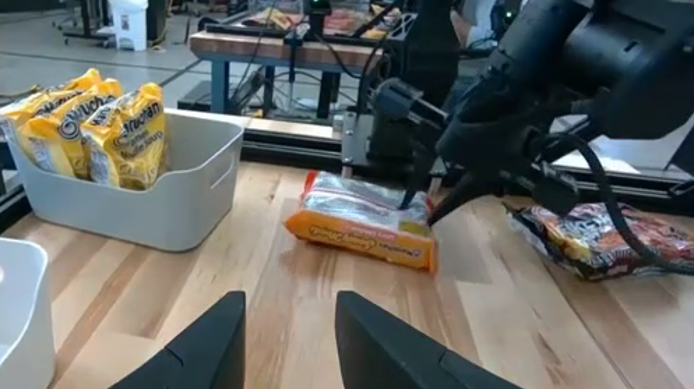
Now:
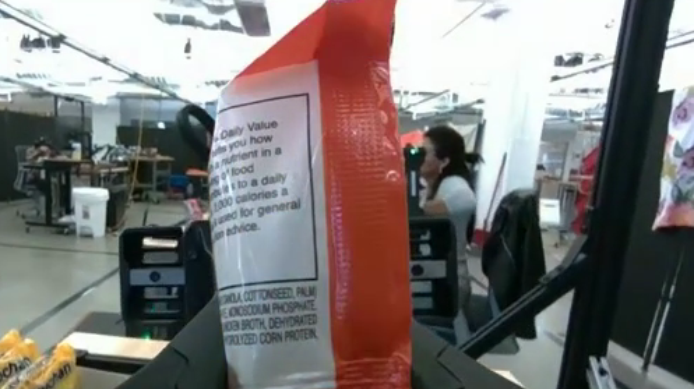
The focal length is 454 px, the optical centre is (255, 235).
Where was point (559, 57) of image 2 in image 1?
out of view
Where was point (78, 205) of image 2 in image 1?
[117, 14]
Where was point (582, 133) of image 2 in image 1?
out of view
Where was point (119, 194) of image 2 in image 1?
[159, 2]
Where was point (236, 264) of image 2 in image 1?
moved
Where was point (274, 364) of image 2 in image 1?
moved
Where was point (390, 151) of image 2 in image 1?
moved
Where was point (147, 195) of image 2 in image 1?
[187, 7]
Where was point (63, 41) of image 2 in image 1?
out of view
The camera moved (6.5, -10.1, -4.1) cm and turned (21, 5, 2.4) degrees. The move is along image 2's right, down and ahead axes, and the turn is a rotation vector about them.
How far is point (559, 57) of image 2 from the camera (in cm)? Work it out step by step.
Same point in image 1: out of view, so can't triangulate
Depth ≈ 503.8 cm
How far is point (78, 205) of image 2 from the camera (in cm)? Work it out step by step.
Same point in image 1: (117, 14)
Lens distortion: small
Without the rotation = (117, 14) rotated by (-21, -5, -2.4) degrees = (83, 198)
Disparity in y = 198 − 205 = -7 px, too small to triangulate
Depth ≈ 556.1 cm
